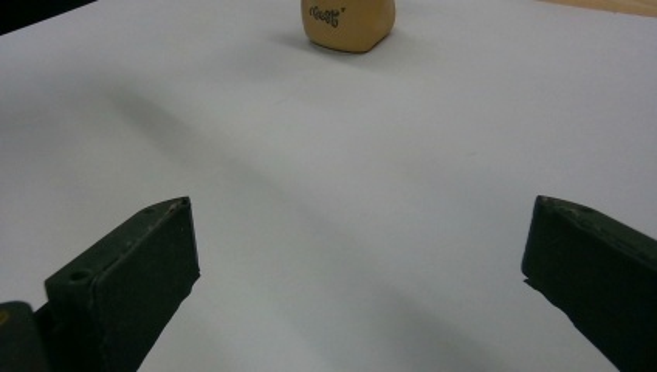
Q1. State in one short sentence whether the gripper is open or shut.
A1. The gripper is open, with a wide gap between its fingers.

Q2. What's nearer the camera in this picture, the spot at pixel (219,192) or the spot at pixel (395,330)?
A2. The spot at pixel (395,330)

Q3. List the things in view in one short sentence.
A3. A tan object with dark markings sits on a white surface, with two dark gripper fingers in the foreground.

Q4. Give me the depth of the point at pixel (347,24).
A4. 10.8 inches

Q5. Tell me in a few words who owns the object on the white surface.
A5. Can't tell from the photo.

